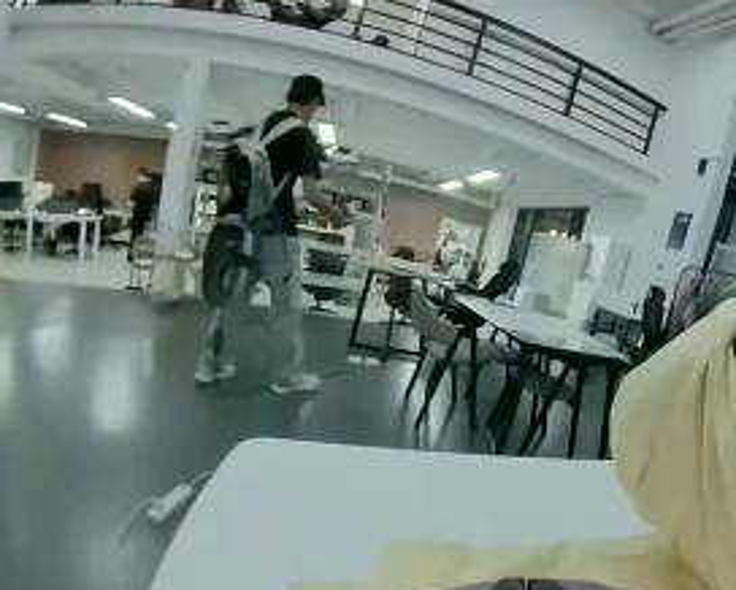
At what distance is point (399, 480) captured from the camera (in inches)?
20.90

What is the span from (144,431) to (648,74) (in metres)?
6.511

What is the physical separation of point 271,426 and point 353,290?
3.257m

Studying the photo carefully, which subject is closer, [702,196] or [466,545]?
[466,545]

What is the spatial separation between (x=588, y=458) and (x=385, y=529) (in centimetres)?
229.3

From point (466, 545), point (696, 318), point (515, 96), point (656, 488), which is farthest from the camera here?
point (515, 96)

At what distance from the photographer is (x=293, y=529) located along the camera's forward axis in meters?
0.419

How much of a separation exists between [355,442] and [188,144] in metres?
3.592

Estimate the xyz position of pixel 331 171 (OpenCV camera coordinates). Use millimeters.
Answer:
(-418, -1314, 4623)

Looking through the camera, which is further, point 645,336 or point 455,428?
point 645,336

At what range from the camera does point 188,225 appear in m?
4.486

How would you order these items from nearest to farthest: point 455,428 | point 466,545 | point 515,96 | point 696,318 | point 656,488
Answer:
1. point 656,488
2. point 466,545
3. point 455,428
4. point 696,318
5. point 515,96

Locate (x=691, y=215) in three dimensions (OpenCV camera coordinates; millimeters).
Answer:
(3595, -1122, 3795)

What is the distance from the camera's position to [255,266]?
2.471 metres

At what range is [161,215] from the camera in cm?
436.8

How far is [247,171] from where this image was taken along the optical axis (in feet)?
7.515

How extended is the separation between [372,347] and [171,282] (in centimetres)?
227.3

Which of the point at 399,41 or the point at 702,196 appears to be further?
the point at 399,41

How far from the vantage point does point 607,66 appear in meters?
4.529

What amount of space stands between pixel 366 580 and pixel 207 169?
5.025 m

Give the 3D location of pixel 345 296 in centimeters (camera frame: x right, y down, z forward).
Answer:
(-29.7, 1.5, 554.4)

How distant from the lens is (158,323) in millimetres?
3700

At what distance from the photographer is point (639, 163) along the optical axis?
4.483 meters
